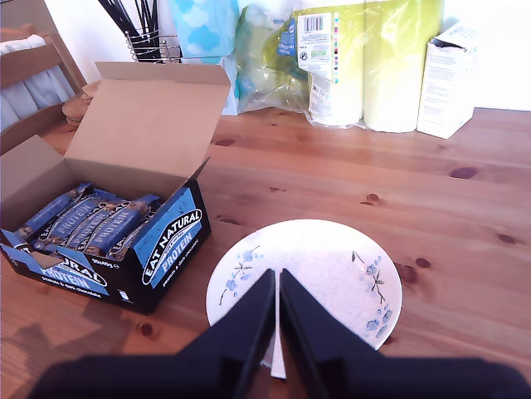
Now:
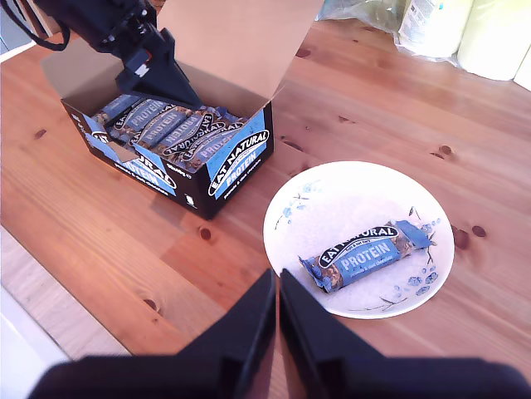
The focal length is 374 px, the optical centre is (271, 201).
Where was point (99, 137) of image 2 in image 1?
[21, 250]
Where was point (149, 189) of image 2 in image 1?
[81, 295]
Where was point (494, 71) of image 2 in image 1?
[398, 125]
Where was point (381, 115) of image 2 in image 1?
[308, 179]
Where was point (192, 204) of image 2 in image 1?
[126, 299]
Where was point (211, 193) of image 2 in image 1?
[145, 282]
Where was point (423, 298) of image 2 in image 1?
[382, 338]
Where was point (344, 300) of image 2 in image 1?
hidden
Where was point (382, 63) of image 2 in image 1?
[300, 138]
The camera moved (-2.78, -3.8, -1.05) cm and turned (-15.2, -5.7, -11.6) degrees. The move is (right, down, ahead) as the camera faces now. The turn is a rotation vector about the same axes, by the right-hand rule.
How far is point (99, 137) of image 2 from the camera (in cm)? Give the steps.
Same point in image 1: (21, 250)
Lens distortion: small
With the camera's turn undone = (21, 250) rotated by (15.2, 5.7, 11.6) degrees = (73, 105)
Disparity in y = 105 - 137 = -32 px
Pixels from centre = 105 - 201 = -96 px
Depth = (focal length * move down - pixels from centre * move ahead) / disparity = (374 * (-3.8) - (-96) * (-1.05)) / (-32) = (-1421.2 - 100.8) / (-32) = -1522 / (-32) = 47.6 cm
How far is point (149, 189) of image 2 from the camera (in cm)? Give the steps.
Same point in image 1: (81, 295)
Lens distortion: small
With the camera's turn undone = (81, 295) rotated by (15.2, 5.7, 11.6) degrees = (124, 159)
Disparity in y = 159 - 189 = -30 px
Pixels from centre = 159 - 201 = -42 px
Depth = (focal length * move down - pixels from centre * move ahead) / disparity = (374 * (-3.8) - (-42) * (-1.05)) / (-30) = (-1421.2 - 44.1) / (-30) = -1465.3 / (-30) = 48.8 cm
